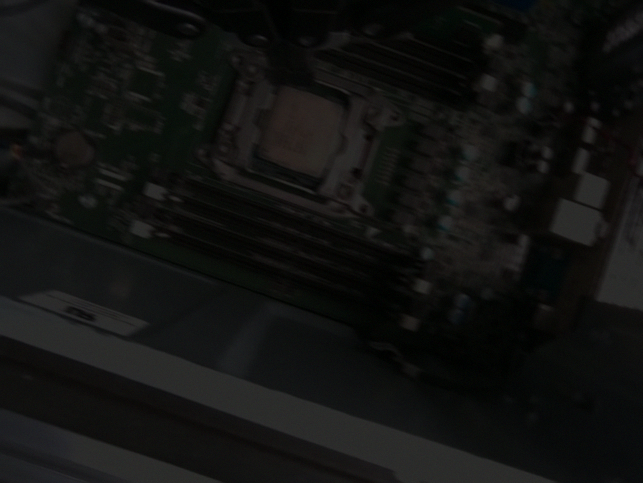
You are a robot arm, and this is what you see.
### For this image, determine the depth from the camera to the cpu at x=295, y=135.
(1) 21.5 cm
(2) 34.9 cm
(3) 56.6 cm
1

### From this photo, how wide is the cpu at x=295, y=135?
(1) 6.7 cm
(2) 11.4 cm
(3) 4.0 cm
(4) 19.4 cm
3

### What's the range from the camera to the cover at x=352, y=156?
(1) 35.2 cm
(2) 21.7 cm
2

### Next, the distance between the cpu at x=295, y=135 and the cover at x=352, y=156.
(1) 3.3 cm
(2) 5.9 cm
1

